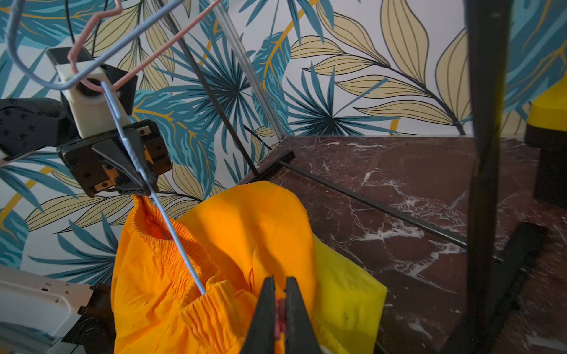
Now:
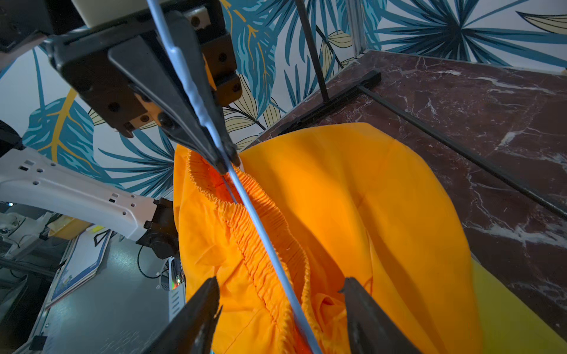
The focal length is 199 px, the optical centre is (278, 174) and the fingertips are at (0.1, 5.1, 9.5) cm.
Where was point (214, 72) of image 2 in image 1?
[153, 156]
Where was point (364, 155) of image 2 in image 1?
[259, 199]
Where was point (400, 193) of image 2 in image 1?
[279, 216]
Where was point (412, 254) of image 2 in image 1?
[284, 251]
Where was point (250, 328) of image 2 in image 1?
[170, 328]
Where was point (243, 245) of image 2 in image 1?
[172, 273]
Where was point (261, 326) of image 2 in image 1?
[178, 322]
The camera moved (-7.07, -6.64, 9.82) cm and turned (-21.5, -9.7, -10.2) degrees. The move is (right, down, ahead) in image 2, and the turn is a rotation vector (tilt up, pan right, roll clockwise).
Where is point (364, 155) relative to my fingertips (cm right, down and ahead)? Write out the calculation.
In image 1: (259, 199)
Lens distortion: small
With the camera's turn undone = (259, 199) rotated by (21.5, 9.7, 10.2) degrees = (296, 123)
Disparity in x = 296 − 364 = -68 px
Pixels from centre = 296 − 278 = 18 px
Depth = (focal length × move right − pixels from centre × move ahead) ÷ disparity = (199 × (-7.07) − 18 × 9.82) ÷ (-68) = (-1406.93 − 176.76) ÷ (-68) = -1583.69 ÷ (-68) = 23.3 cm
Right of the camera = (x − centre x) × depth ÷ focal length = (364 − 278) × 23.3 ÷ 199 = 10.1 cm
Down from the camera = (y − centre y) × depth ÷ focal length = (155 − 174) × 23.3 ÷ 199 = -2.2 cm
Offset = (right, down, depth) − fingertips = (10.1, -2.2, 23.3) − (0.1, 5.1, 9.5) = (10.0, -7.3, 13.8) cm
Would the fingertips close on that exact spot? no
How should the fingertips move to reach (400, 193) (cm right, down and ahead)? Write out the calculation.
In image 1: (279, 216)
Lens distortion: small
With the camera's turn undone = (279, 216) rotated by (21.5, 9.7, 10.2) degrees = (312, 143)
Disparity in x = 312 − 400 = -88 px
Pixels from centre = 312 − 278 = 34 px
Depth = (focal length × move right − pixels from centre × move ahead) ÷ disparity = (199 × (-7.07) − 34 × 9.82) ÷ (-88) = (-1406.93 − 333.88) ÷ (-88) = -1740.81 ÷ (-88) = 19.8 cm
Right of the camera = (x − centre x) × depth ÷ focal length = (400 − 278) × 19.8 ÷ 199 = 12.1 cm
Down from the camera = (y − centre y) × depth ÷ focal length = (193 − 174) × 19.8 ÷ 199 = 1.9 cm
Offset = (right, down, depth) − fingertips = (12.1, 1.9, 19.8) − (0.1, 5.1, 9.5) = (12.0, -3.2, 10.3) cm
Would the fingertips close on that exact spot? no
